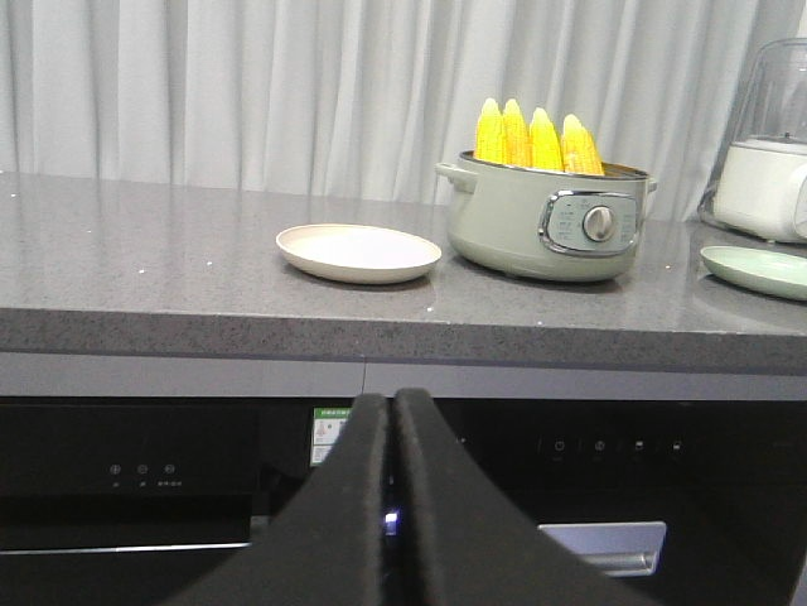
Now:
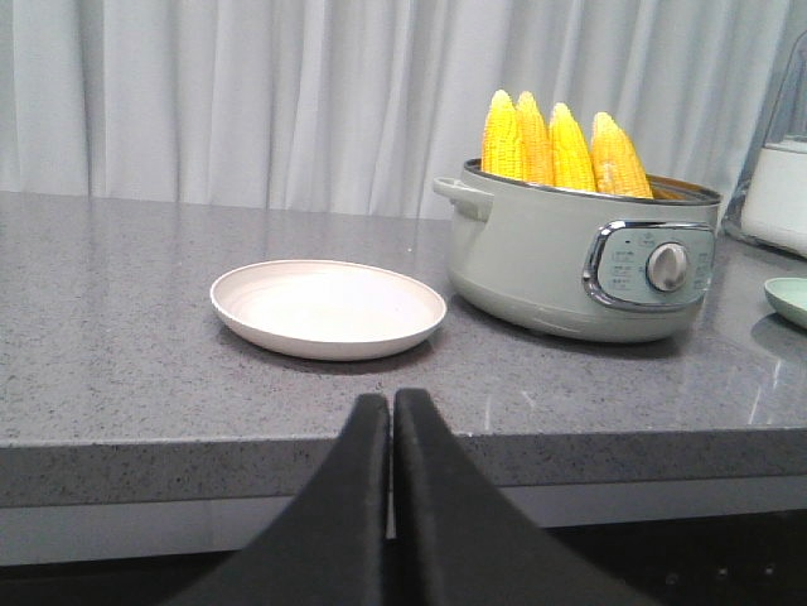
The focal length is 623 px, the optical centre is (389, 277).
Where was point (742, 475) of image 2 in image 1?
[643, 364]
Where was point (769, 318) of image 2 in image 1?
[706, 277]
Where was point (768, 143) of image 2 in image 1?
[735, 142]
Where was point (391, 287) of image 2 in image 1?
[404, 244]
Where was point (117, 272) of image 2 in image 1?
[206, 232]
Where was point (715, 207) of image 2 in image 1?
[641, 182]
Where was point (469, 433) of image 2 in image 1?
[448, 322]
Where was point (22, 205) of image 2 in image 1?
[124, 189]
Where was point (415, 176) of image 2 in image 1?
[431, 169]
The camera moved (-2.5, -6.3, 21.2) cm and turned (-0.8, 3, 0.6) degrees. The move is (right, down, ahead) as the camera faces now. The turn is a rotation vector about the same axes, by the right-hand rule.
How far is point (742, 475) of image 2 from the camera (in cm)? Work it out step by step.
In image 1: (643, 364)
Lens distortion: small
Corrected for the turn = (643, 364) rotated by (0.8, -3, -0.6) degrees = (606, 351)
Disparity in x = 606 - 742 = -136 px
Pixels from centre = 606 - 389 = 217 px
Depth = (focal length * move right - pixels from centre * move ahead) / disparity = (623 * (-2.5) - 217 * 21.2) / (-136) = (-1557.5 - 4600.4) / (-136) = -6157.9 / (-136) = 45.3 cm
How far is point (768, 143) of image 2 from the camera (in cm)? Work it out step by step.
In image 1: (735, 142)
Lens distortion: small
Corrected for the turn = (735, 142) rotated by (0.8, -3, -0.6) degrees = (693, 133)
Disparity in x = 693 - 768 = -75 px
Pixels from centre = 693 - 389 = 304 px
Depth = (focal length * move right - pixels from centre * move ahead) / disparity = (623 * (-2.5) - 304 * 21.2) / (-75) = (-1557.5 - 6444.8) / (-75) = -8002.3 / (-75) = 106.7 cm
